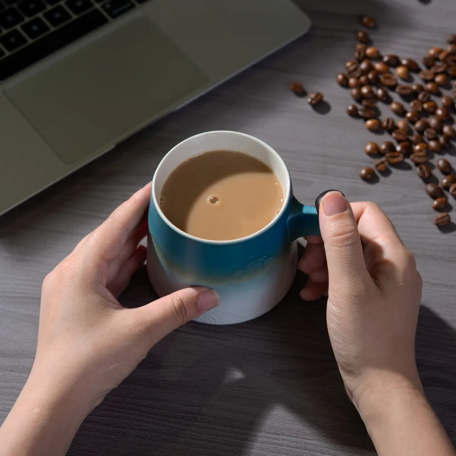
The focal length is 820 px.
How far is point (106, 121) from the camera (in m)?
0.55
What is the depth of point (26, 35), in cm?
55.9
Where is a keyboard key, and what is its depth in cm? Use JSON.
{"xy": [35, 28], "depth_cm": 56.0}
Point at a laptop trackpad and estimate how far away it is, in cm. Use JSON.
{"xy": [106, 88], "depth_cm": 55.6}
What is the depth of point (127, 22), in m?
0.58
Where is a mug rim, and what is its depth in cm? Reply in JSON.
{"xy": [230, 240], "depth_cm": 41.3}
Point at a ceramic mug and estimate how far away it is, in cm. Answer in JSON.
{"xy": [231, 260], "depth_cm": 42.1}
